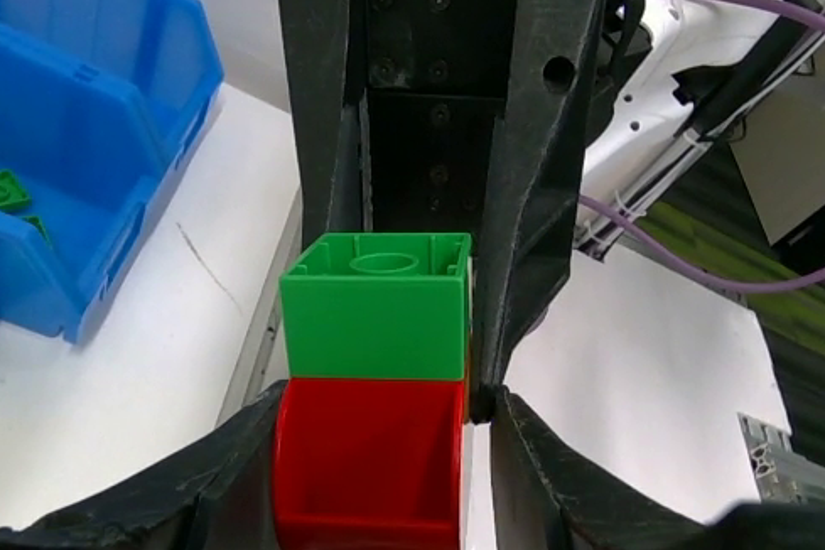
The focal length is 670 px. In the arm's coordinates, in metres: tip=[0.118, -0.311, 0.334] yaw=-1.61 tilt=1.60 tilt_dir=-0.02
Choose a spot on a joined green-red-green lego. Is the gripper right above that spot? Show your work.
Joined green-red-green lego: pixel (373, 302)
Where the gripper would land: (396, 404)
Gap right in the image ≈ -0.021 m
Gap up in the image ≈ -0.010 m, after correcting for the viewing angle (in raw pixels, the point is above the landing spot)
Image right, in the arm's axes = (cos(yaw), sin(yaw)) = (cos(-1.61), sin(-1.61)) = (-0.039, -0.999)
Image up, in the arm's axes = (-sin(yaw), cos(yaw)) = (0.999, -0.039)
Move = gap right × image right + gap up × image up = -0.021 × (-0.039, -0.999) + (-0.010) × (0.999, -0.039) = (-0.009, 0.021) m
New position = tip + move = (0.118, -0.311) + (-0.009, 0.021) = (0.109, -0.290) m
Length of the move = √((-0.009)² + 0.021²) = 0.023 m
Lined up (within 0.02 m)? 0.023 ≥ 0.02, so no
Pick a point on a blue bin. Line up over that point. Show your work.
Blue bin: pixel (39, 54)
Where the gripper would land: (396, 404)
Gap right in the image ≈ -0.191 m
Gap up in the image ≈ 0.339 m
Image right, in the arm's axes = (cos(yaw), sin(yaw)) = (cos(-1.61), sin(-1.61)) = (-0.039, -0.999)
Image up, in the arm's axes = (-sin(yaw), cos(yaw)) = (0.999, -0.039)
Move = gap right × image right + gap up × image up = -0.191 × (-0.039, -0.999) + 0.339 × (0.999, -0.039) = (0.346, 0.178) m
New position = tip + move = (0.118, -0.311) + (0.346, 0.178) = (0.464, -0.133) m
Length of the move = √(0.346² + 0.178²) = 0.389 m
Lined up already (within 0.02 m)? 0.389 ≥ 0.02, so no
